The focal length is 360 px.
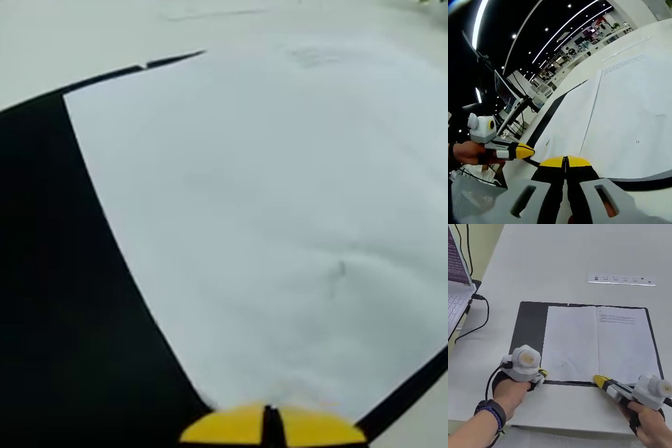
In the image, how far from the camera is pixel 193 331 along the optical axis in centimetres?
13.8

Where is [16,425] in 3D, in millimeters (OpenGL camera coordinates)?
(-87, -78, -107)

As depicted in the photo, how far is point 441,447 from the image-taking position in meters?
0.105

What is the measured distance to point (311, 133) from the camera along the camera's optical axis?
22.4cm

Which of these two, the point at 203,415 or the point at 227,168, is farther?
the point at 227,168

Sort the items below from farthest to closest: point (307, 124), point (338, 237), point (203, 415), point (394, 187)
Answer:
point (307, 124) → point (394, 187) → point (338, 237) → point (203, 415)

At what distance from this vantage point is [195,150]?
0.692ft

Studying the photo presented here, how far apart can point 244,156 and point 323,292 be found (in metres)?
0.096

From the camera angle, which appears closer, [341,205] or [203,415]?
[203,415]

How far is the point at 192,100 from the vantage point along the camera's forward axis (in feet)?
0.816

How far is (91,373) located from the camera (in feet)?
0.412

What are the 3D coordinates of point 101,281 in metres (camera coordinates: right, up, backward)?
(-0.056, -0.025, -0.153)

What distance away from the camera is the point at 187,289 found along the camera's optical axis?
0.150 metres

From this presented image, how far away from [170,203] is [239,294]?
6.2cm

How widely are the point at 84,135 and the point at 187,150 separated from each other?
7.5 centimetres

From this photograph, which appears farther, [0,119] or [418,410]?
[0,119]

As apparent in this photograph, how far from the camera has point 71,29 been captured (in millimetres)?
385

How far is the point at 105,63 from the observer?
30.4 centimetres

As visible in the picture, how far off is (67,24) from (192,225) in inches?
16.36

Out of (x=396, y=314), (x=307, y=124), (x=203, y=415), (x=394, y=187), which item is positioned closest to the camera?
(x=203, y=415)

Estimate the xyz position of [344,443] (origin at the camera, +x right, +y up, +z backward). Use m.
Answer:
(0.032, -0.060, -0.079)

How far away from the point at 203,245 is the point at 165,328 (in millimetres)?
44

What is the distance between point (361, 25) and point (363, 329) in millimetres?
497
